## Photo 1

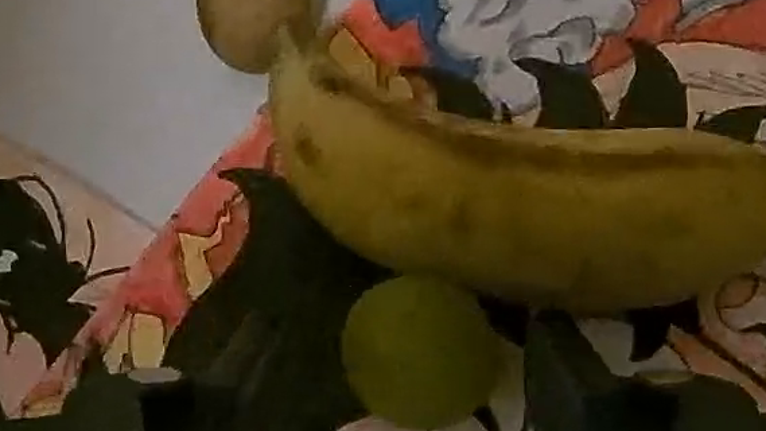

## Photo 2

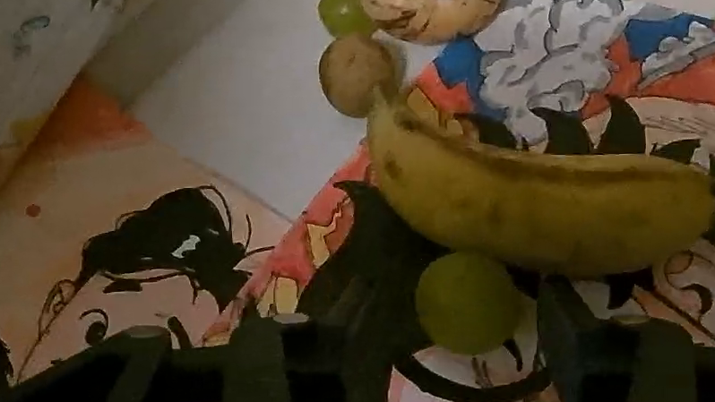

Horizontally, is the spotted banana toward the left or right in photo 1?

right

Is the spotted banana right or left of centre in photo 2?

right

